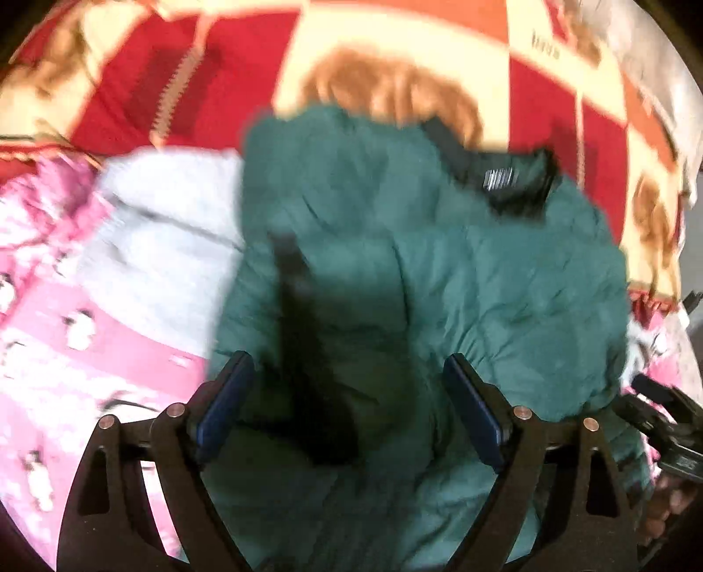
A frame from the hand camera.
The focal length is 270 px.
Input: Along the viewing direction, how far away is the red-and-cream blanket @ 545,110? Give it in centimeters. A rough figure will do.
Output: 22 centimeters
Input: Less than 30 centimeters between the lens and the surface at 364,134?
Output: yes
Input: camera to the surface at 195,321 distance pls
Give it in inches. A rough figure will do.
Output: 7 inches
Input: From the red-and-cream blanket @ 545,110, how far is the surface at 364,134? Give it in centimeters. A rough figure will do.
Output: 26 centimeters
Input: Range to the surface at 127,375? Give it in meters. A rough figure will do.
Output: 0.13 meters
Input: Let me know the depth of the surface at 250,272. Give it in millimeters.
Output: 153 millimeters
